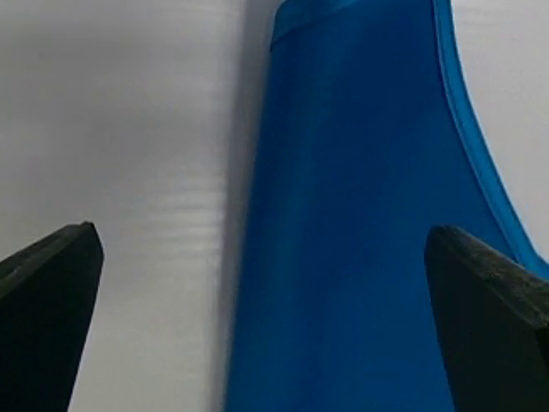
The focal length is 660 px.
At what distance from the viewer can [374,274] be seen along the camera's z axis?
0.241 metres

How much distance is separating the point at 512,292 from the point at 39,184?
0.140m

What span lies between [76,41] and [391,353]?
0.163 metres

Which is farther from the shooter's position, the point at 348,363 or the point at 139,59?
the point at 348,363

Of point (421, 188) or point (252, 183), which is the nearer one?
point (252, 183)

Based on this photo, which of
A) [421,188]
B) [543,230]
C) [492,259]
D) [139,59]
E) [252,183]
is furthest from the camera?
[543,230]

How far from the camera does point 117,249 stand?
0.206 metres

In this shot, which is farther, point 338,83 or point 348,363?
point 348,363

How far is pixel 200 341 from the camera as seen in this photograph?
0.752ft

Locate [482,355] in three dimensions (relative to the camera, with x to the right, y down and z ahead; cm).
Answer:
(3.2, 2.3, 10.2)

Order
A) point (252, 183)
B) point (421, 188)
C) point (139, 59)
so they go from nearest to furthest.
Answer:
point (139, 59), point (252, 183), point (421, 188)

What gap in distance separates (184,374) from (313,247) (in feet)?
0.204

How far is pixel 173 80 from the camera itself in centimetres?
19.2

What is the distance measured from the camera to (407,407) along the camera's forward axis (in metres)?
0.272

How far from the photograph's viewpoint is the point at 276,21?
0.194 m

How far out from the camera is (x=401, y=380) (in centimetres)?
26.6

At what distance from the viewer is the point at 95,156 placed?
7.60 inches

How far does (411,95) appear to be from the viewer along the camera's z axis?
0.711ft

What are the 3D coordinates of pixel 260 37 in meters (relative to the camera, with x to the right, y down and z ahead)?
(-0.004, -0.051, 0.196)

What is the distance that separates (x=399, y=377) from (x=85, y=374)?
0.396 ft

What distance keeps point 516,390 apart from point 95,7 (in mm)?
144

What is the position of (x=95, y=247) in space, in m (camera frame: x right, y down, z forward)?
(-0.038, 0.009, 0.142)

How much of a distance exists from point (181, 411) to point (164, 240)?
2.63 inches
